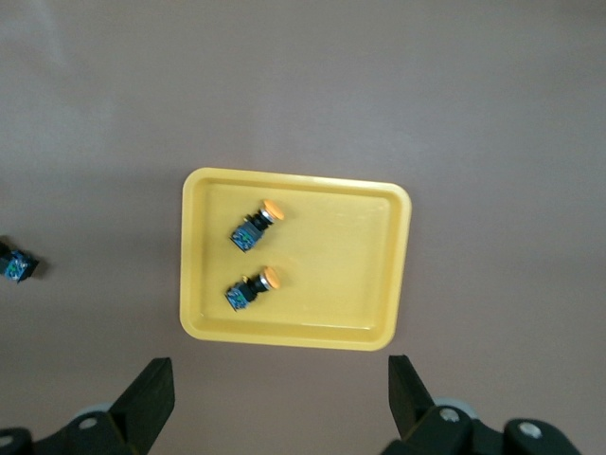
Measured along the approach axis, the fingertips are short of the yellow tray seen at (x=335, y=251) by 41 cm.
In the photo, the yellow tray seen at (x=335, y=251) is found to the right of the gripper.
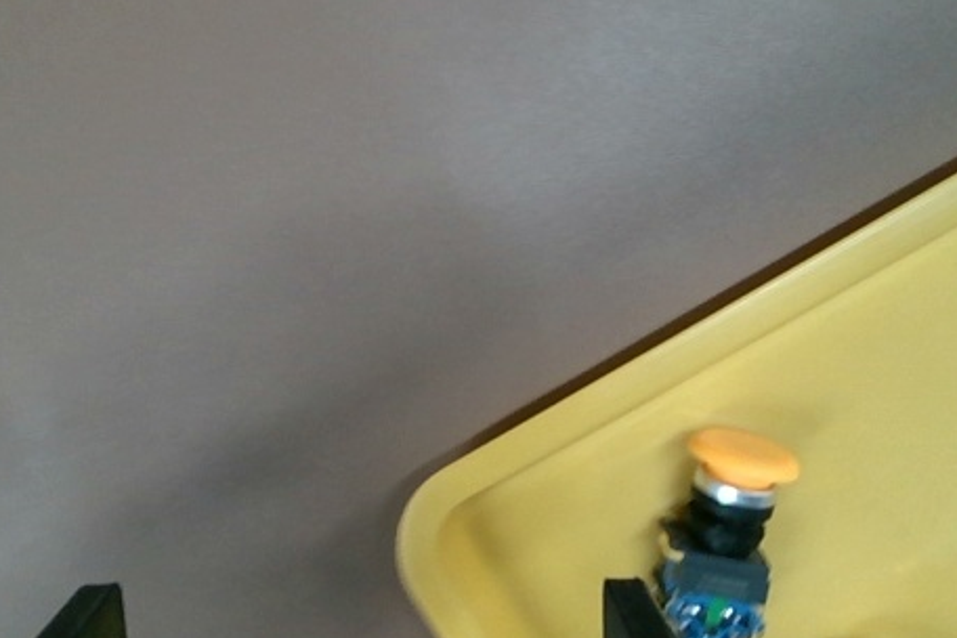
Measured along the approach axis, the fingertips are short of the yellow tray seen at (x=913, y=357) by 14 cm.
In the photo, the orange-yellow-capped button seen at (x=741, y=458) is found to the right of the gripper.
